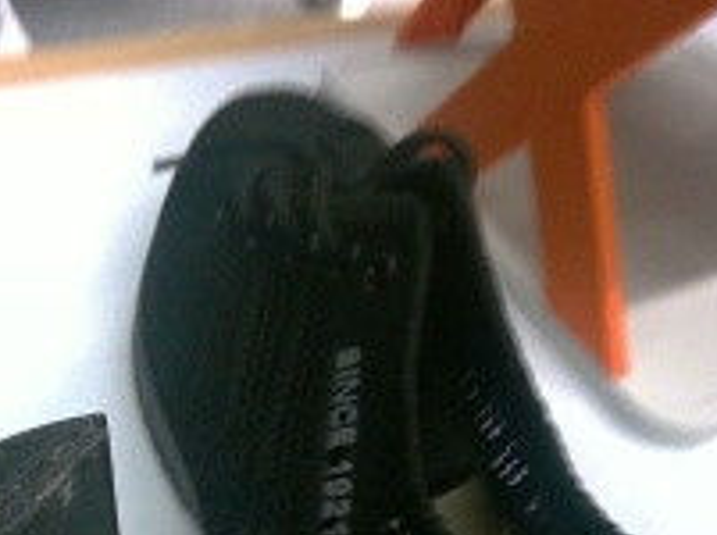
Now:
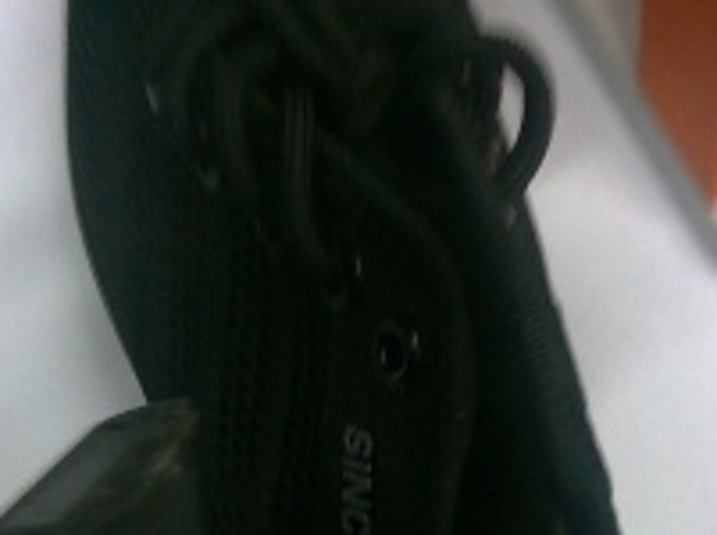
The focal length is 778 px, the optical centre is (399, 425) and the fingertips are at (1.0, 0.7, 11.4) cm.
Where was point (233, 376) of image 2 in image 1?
[256, 361]
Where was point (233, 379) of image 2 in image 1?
[255, 364]
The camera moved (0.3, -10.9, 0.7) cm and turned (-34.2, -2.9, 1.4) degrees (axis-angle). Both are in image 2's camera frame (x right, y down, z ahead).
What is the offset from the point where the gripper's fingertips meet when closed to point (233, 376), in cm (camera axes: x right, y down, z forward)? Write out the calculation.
Same point in image 1: (256, 361)
Lens distortion: small
Without the rotation = (256, 361) rotated by (34.2, 2.9, -1.4) degrees = (255, -194)
Parallax in y = -194 - 376 = -570 px
Pixels from centre = -194 - 425 = -619 px
Depth = (focal length * move down - pixels from centre * move ahead) / parallax = (778 * (-10.9) - (-619) * 0.7) / (-570) = (-8480.2 - (-433.3)) / (-570) = -8046.9 / (-570) = 14.1 cm
Right of the camera = (x - centre x) * depth / focal length = (233 - 399) * 14.1 / 778 = -3.0 cm
Down from the camera = (y - centre y) * depth / focal length = (376 - 425) * 14.1 / 778 = -0.9 cm
From the fingertips = (right, down, depth) - fingertips = (-3.0, -0.9, 14.1) - (1.0, 0.7, 11.4) = (-4.0, -1.6, 2.7) cm
Would the fingertips close on that exact spot? no
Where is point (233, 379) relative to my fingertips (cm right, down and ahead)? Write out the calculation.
Same point in image 1: (255, 364)
Lens distortion: small
Without the rotation = (255, 364) rotated by (34.2, 2.9, -1.4) degrees = (254, -190)
Parallax in y = -190 - 379 = -569 px
Pixels from centre = -190 - 425 = -615 px
Depth = (focal length * move down - pixels from centre * move ahead) / parallax = (778 * (-10.9) - (-615) * 0.7) / (-569) = (-8480.2 - (-430.5)) / (-569) = -8049.7 / (-569) = 14.1 cm
Right of the camera = (x - centre x) * depth / focal length = (233 - 399) * 14.1 / 778 = -3.0 cm
Down from the camera = (y - centre y) * depth / focal length = (379 - 425) * 14.1 / 778 = -0.8 cm
From the fingertips = (right, down, depth) - fingertips = (-3.0, -0.8, 14.1) - (1.0, 0.7, 11.4) = (-4.0, -1.5, 2.7) cm
Would the fingertips close on that exact spot? no
